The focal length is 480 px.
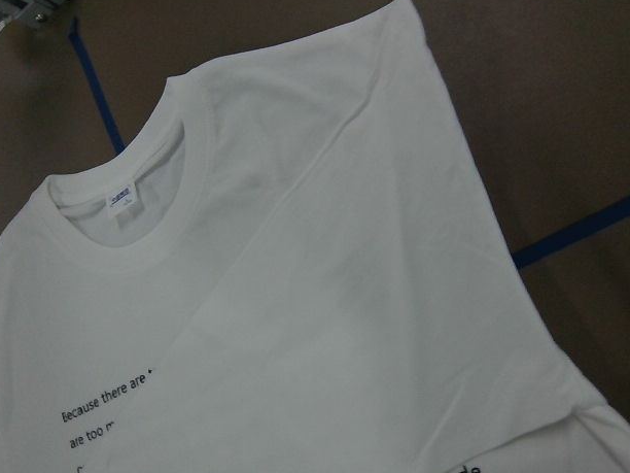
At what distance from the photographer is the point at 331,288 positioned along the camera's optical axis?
0.315 metres

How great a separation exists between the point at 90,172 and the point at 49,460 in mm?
252

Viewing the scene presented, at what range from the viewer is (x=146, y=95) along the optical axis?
388 millimetres

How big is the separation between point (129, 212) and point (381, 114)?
0.718 feet

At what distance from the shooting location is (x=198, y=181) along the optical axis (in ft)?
1.196

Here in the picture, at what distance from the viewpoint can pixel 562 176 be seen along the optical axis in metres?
0.271

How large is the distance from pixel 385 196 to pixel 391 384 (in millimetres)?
119

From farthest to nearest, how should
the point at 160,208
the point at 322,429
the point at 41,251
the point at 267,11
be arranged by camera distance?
1. the point at 41,251
2. the point at 160,208
3. the point at 267,11
4. the point at 322,429

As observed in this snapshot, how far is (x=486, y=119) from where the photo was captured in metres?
0.288

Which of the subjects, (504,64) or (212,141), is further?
(212,141)

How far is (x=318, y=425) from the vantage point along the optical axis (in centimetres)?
31.6

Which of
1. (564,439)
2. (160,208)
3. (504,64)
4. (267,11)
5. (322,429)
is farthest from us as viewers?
(160,208)

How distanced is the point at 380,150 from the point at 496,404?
0.552 feet

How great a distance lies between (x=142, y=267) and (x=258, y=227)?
0.110 m

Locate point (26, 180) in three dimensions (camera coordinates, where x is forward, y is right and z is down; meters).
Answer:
(0.438, -0.266, -0.051)

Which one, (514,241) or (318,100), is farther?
(318,100)

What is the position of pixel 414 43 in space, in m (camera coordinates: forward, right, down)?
(0.297, 0.062, -0.121)

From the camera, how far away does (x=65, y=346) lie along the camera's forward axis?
0.412 m

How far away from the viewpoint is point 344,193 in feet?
1.038

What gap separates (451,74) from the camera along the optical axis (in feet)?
0.971

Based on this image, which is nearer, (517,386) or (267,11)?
(517,386)

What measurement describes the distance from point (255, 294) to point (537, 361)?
18.4 centimetres

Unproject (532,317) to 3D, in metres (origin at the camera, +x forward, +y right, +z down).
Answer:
(0.268, 0.123, 0.046)
